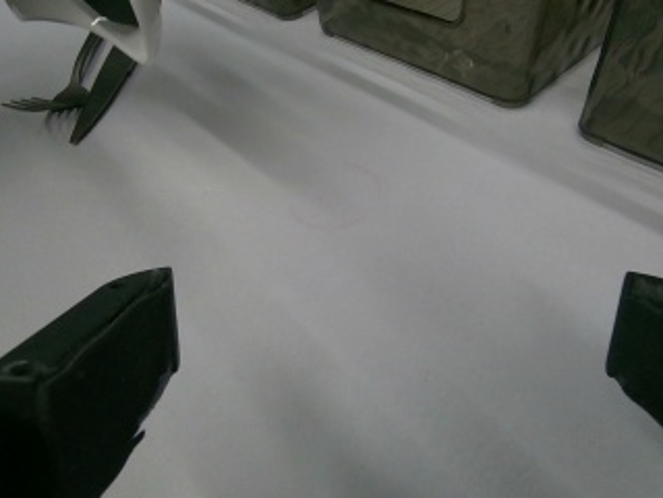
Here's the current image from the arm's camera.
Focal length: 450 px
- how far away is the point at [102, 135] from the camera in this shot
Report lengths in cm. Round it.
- 25 cm
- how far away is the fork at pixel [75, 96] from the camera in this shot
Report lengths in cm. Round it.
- 28 cm
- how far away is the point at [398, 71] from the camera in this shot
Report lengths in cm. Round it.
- 25 cm
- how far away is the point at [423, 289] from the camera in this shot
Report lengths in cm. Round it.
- 16 cm
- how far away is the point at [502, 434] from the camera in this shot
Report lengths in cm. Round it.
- 12 cm
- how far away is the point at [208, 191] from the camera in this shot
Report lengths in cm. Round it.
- 21 cm
